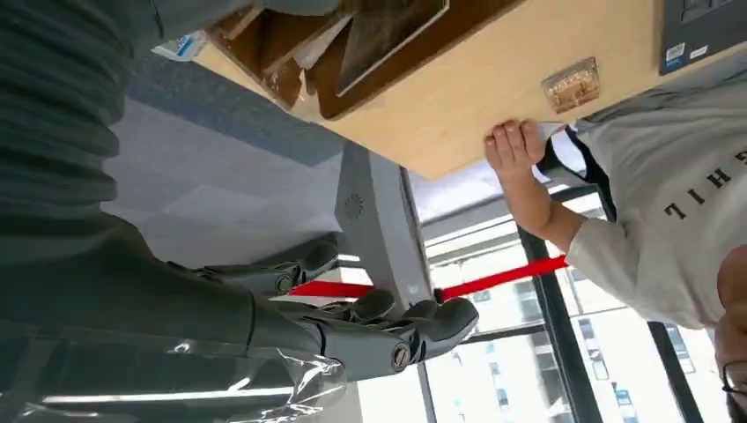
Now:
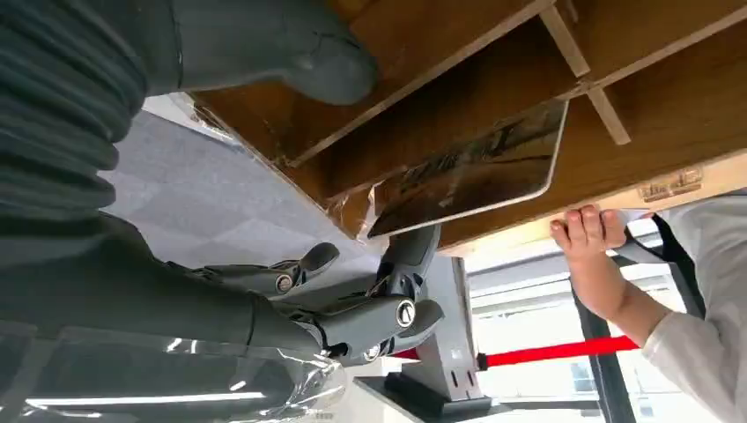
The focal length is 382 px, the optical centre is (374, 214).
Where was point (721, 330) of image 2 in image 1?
[627, 229]
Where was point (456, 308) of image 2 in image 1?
[411, 248]
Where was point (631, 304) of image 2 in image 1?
[556, 217]
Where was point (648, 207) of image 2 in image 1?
[561, 120]
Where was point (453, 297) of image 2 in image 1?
[407, 238]
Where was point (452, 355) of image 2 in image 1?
[410, 290]
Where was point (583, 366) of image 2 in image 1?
[530, 296]
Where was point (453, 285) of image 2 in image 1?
[406, 227]
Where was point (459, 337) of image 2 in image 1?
[415, 273]
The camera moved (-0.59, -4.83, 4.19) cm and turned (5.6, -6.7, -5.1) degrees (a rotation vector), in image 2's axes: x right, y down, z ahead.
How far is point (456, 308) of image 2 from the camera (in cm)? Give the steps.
Same point in image 1: (411, 248)
Lens distortion: small
Without the rotation = (411, 248) rotated by (-5.6, 6.7, 5.1) degrees = (453, 292)
Shift in y = 292 − 308 = -16 px
Pixels from centre = 292 − 214 = 78 px
Depth = (focal length × move down − pixels from centre × move ahead) ÷ shift = (382 × (-4.83) − 78 × 4.19) ÷ (-16) = (-1845.06 − 326.82) ÷ (-16) = -2171.88 ÷ (-16) = 135.7 cm
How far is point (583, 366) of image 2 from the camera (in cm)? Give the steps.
Same point in image 1: (530, 296)
Lens distortion: small
Without the rotation = (530, 296) rotated by (-5.6, 6.7, 5.1) degrees = (580, 359)
Shift in y = 359 − 366 = -7 px, too small to triangulate
Depth by eye ≈ 319.3 cm
